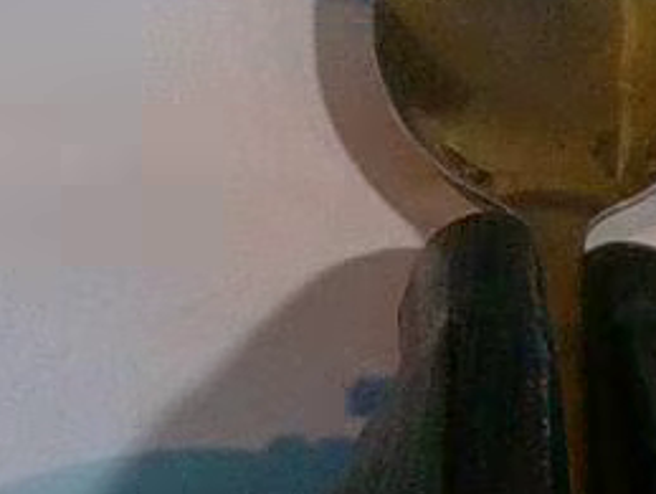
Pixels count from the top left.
the spoon @ (553, 1) distance from lens	0.110 m
pixel (431, 130) to pixel (254, 469) straight line	0.039 m
camera depth of pixel (350, 186)	0.118 m
distance camera to pixel (254, 469)	0.104 m
Distance (pixel (69, 388), the spoon @ (553, 1))	0.064 m
closer one (pixel (586, 328), pixel (358, 188))	Pixel (586, 328)
camera range to pixel (312, 414)	0.107 m
